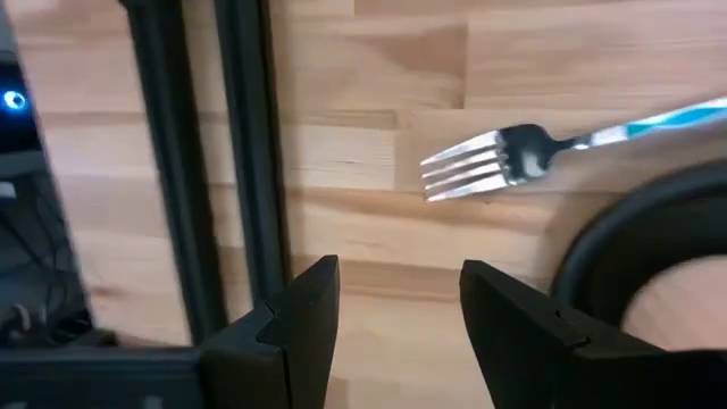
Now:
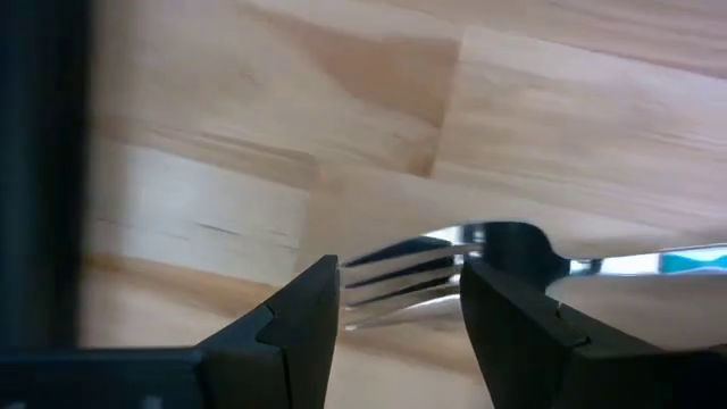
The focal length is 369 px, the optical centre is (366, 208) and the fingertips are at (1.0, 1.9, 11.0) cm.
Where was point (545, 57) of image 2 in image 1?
[523, 18]
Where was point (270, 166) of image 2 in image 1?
[372, 121]
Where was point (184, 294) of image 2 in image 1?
[338, 203]
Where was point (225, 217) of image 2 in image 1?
[353, 155]
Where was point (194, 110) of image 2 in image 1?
[326, 98]
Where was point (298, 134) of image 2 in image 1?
[383, 99]
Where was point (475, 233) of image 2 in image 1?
[495, 137]
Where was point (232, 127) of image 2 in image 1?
[347, 104]
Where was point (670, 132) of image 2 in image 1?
[625, 43]
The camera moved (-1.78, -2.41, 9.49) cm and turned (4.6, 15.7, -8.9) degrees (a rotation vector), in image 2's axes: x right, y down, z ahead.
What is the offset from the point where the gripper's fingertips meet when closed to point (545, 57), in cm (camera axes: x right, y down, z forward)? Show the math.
In image 1: (523, 18)
Lens distortion: small
Corrected for the turn = (523, 18) rotated by (-4.6, -15.7, 8.9) degrees = (432, 83)
Parallax in x = 432 − 545 = -113 px
Pixels from centre = 432 − 366 = 66 px
Depth = (focal length × move right − pixels from centre × move ahead) ÷ parallax = (369 × (-1.78) − 66 × 9.49) ÷ (-113) = (-656.82 − 626.34) ÷ (-113) = -1283.16 ÷ (-113) = 11.4 cm
Right of the camera = (x − centre x) × depth ÷ focal length = (545 − 366) × 11.4 ÷ 369 = 5.5 cm
Down from the camera = (y − centre y) × depth ÷ focal length = (57 − 208) × 11.4 ÷ 369 = -4.7 cm
Offset = (right, down, depth) − fingertips = (5.5, -4.7, 11.4) − (1.0, 1.9, 11.0) = (4.5, -6.6, 0.4) cm
Would closing now pinch that exact spot? no
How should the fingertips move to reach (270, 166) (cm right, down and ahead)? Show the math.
In image 1: (372, 121)
Lens distortion: small
Corrected for the turn = (372, 121) rotated by (-4.6, -15.7, 8.9) degrees = (281, 144)
Parallax in y = 144 − 166 = -22 px
Pixels from centre = 144 − 208 = -64 px
Depth = (focal length × move down − pixels from centre × move ahead) ÷ parallax = (369 × (-2.41) − (-64) × 9.49) ÷ (-22) = (-889.29 − (-607.36)) ÷ (-22) = -281.93 ÷ (-22) = 12.8 cm
Right of the camera = (x − centre x) × depth ÷ focal length = (270 − 366) × 12.8 ÷ 369 = -3.3 cm
Down from the camera = (y − centre y) × depth ÷ focal length = (166 − 208) × 12.8 ÷ 369 = -1.5 cm
Offset = (right, down, depth) − fingertips = (-3.3, -1.5, 12.8) − (1.0, 1.9, 11.0) = (-4.3, -3.4, 1.8) cm
Would closing now pinch that exact spot? no
